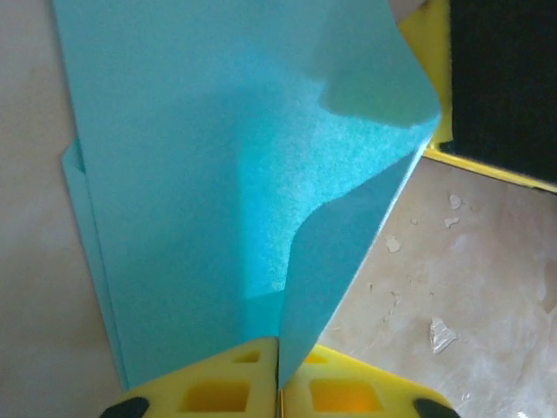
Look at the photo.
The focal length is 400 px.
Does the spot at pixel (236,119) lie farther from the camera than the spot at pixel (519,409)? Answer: No.
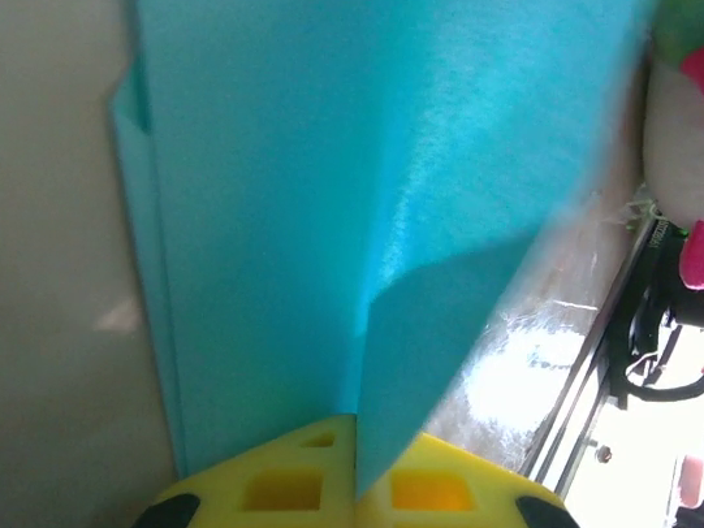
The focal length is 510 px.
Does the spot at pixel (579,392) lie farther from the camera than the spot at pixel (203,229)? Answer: Yes.
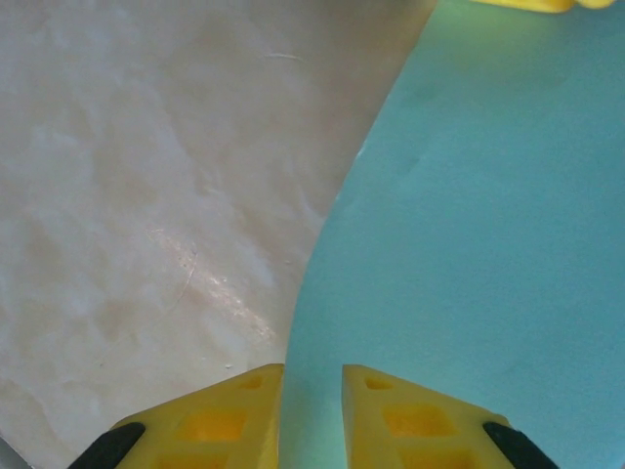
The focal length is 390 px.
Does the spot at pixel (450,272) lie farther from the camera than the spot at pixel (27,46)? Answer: No.
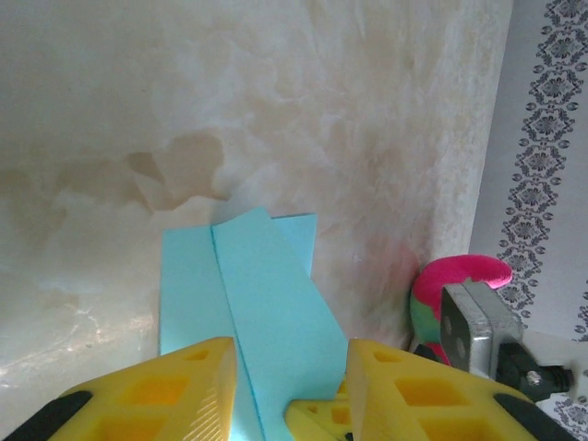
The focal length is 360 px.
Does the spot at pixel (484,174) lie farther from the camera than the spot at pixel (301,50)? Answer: Yes.
